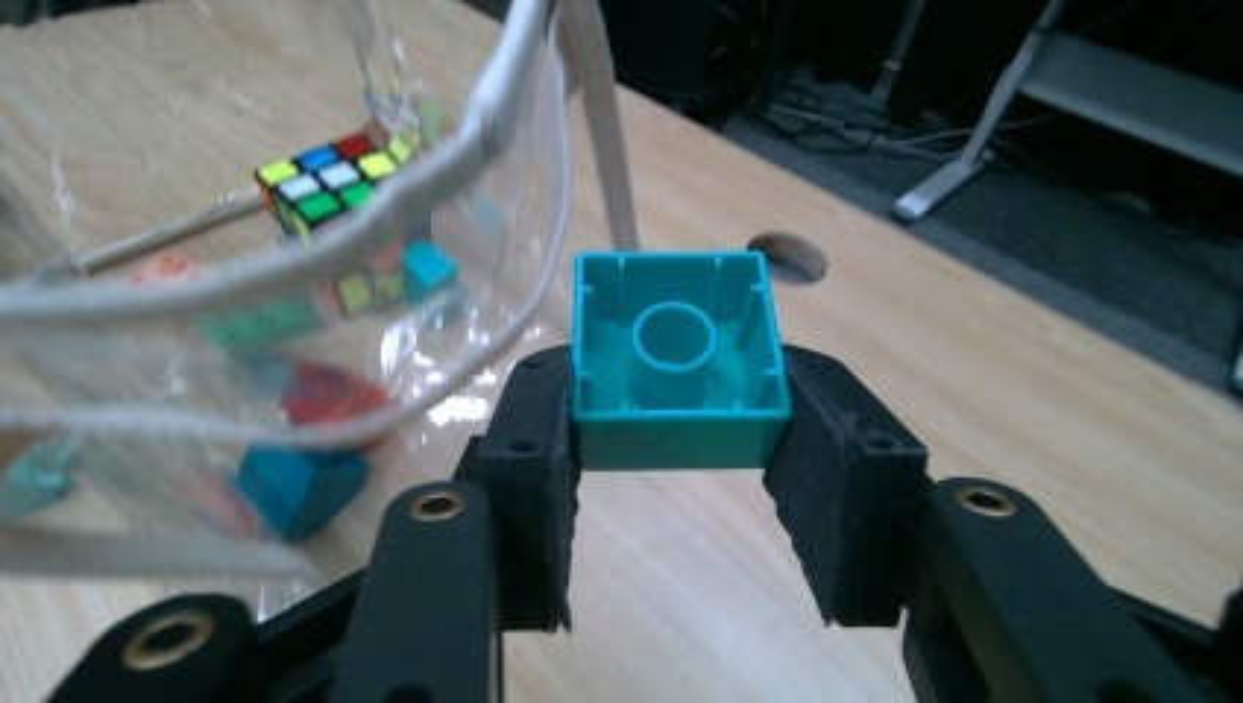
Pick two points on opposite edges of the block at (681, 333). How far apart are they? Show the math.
Physical size: about 3.4 cm
Edges: (681, 253), (681, 467)
Size in pixels = 467 - 253 = 214 px
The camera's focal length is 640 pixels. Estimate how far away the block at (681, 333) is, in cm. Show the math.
Depth = focal length * physical size / size in pixels = 640 * 3.4 / 214 = 10.2 cm
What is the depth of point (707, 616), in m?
0.23
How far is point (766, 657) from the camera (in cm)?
22.8
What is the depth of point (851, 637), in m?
0.24
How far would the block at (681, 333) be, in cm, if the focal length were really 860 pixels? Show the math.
Depth = focal length * physical size / size in pixels = 860 * 3.4 / 214 = 13.7 cm
